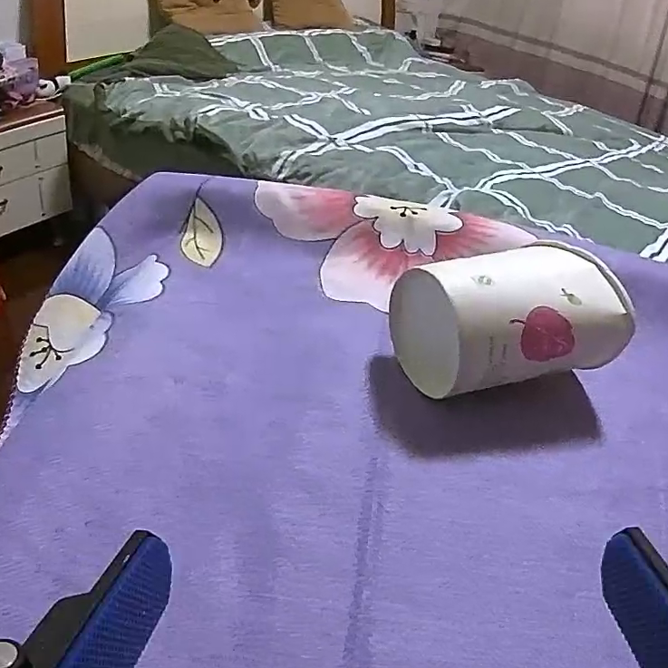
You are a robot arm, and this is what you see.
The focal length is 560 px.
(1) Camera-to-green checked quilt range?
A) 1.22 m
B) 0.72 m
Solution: A) 1.22 m
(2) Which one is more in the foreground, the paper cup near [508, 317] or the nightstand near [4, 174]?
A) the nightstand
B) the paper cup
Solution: B) the paper cup
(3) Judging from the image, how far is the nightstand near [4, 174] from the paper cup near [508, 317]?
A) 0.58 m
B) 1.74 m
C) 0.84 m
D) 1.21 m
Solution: B) 1.74 m
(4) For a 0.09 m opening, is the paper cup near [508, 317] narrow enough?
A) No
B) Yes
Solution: B) Yes
